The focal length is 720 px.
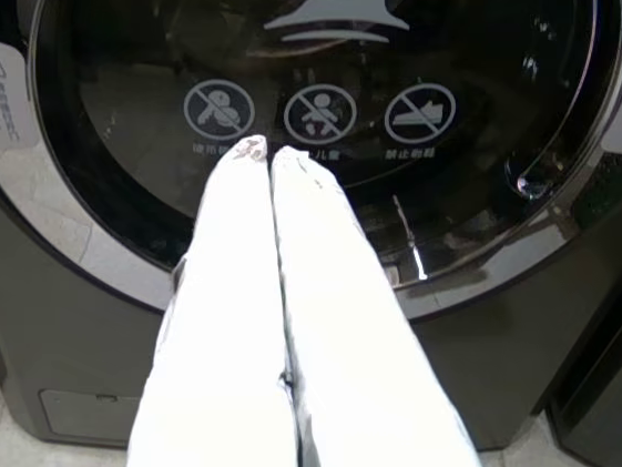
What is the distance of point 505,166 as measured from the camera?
603mm

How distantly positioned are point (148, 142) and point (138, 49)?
0.085m

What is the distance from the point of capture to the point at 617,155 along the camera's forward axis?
589mm

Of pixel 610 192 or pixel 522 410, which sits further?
pixel 522 410

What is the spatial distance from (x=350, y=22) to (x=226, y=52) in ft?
0.283

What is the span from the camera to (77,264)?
2.040 feet

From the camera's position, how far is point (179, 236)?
62.8 cm

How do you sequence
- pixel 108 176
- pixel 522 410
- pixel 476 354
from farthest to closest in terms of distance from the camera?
pixel 522 410
pixel 476 354
pixel 108 176

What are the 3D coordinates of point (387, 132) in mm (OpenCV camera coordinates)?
(54, -76, 560)

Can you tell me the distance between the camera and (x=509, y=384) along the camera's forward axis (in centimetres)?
84.6

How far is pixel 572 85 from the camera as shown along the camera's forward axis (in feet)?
1.793

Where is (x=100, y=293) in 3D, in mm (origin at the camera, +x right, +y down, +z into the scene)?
(-196, 55, 657)

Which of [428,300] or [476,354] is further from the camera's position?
[476,354]

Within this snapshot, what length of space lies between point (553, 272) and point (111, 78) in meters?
0.429

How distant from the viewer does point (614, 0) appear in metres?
0.497

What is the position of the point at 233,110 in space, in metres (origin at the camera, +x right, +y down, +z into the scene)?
(-0.059, -0.091, 0.537)

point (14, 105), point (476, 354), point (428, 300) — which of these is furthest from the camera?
point (476, 354)

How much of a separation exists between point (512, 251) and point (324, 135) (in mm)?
208

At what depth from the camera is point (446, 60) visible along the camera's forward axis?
1.717 feet

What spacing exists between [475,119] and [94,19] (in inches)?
11.21

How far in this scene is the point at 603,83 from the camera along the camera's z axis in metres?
0.541

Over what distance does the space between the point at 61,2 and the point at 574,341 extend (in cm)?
61.1

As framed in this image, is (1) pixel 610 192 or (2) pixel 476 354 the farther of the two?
(2) pixel 476 354
